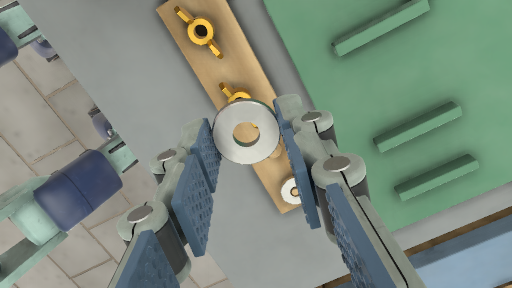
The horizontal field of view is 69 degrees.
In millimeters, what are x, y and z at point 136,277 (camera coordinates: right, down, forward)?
(-30, 34, 95)

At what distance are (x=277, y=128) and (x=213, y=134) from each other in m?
0.031

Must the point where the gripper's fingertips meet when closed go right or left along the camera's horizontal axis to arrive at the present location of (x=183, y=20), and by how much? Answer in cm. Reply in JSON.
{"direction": "left", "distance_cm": 5.8}

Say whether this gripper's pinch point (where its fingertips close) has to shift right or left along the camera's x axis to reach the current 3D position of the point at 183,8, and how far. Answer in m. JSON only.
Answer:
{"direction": "left", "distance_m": 0.060}

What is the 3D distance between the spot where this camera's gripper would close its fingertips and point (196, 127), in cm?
2.6

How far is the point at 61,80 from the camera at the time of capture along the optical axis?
111.6cm

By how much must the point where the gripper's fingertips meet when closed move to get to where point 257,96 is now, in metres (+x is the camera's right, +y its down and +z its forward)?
(0.006, -0.050, 0.208)

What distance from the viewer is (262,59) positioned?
1.225ft

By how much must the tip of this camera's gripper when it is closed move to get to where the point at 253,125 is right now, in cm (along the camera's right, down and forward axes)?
(0.2, -1.9, 19.0)

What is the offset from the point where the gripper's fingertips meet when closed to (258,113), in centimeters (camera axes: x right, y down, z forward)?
(0.5, -1.6, 0.9)

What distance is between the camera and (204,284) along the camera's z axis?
1.472 metres

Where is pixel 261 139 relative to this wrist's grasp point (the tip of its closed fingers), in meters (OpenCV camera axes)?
(0.007, -0.004, 0.014)

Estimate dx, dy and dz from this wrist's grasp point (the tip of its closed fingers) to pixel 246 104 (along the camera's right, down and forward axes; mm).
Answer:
(0, -20, 6)

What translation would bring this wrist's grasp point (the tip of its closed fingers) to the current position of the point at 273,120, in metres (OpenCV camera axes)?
(0.013, -0.013, 0.010)

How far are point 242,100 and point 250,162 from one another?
0.033 metres

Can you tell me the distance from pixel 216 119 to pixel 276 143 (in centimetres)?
3.2

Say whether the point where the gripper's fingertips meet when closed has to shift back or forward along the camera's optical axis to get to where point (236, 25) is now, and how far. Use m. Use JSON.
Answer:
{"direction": "forward", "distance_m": 0.179}

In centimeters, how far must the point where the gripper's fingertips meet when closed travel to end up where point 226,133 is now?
1.7

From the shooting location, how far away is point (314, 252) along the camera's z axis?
479 mm

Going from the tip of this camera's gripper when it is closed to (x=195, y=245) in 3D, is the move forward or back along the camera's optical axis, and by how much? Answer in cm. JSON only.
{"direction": "back", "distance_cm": 4.3}
